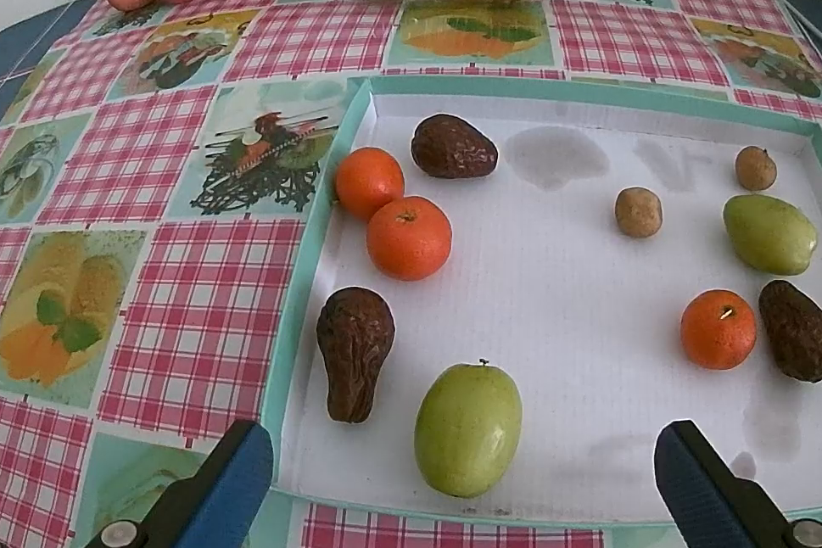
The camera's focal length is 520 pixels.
Which vertical rule-of-thirds line is the green pear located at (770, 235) nearer to: left or right?
[A] right
[B] left
[A] right
At the same range, which of the green pear or the white tray located at (539, 288) would return more points to a depth camera?
[A] the green pear
[B] the white tray
[B] the white tray
If the green apple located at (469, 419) were mistakenly moved to exactly where the green pear is, would it shift to the left or right?
[A] left
[B] right
[B] right
Which of the green pear or the white tray located at (539, 288) would leave more free room in a box after being packed?
[A] the white tray
[B] the green pear
[B] the green pear
